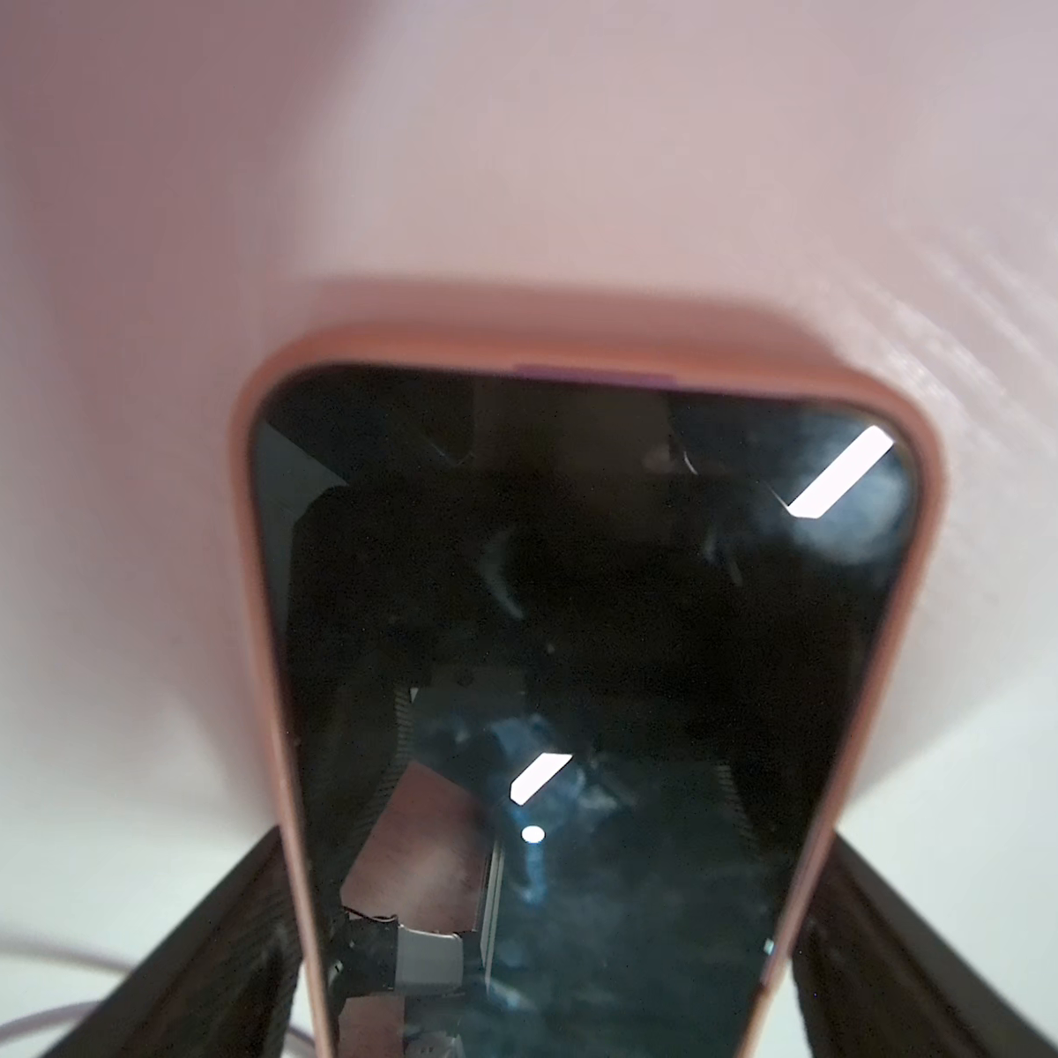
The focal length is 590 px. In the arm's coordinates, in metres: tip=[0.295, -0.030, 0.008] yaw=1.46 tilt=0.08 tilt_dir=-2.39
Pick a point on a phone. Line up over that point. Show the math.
Phone: pixel (533, 909)
Spot straight below the gripper: (542, 861)
Error right in the picture ≈ 0.000 m
Error up in the picture ≈ 0.008 m (as if seen from straight overhead; perspective puts the point's pixel below the landing spot)
Picture right, in the arm's axes = (cos(yaw), sin(yaw)) = (cos(1.46), sin(1.46)) = (0.111, 0.994)
Picture up, in the arm's axes = (-sin(yaw), cos(yaw)) = (-0.994, 0.111)
Move = error right · picture right + error up · picture up = 0.000 · (0.111, 0.994) + 0.008 · (-0.994, 0.111) = (-0.008, 0.001) m
New position = tip + move = (0.295, -0.030) + (-0.008, 0.001) = (0.287, -0.029) m
Distance to move = √((-0.008)² + 0.001²) = 0.008 m
Already lined up (within 0.02 m)? 0.008 < 0.02, so yes
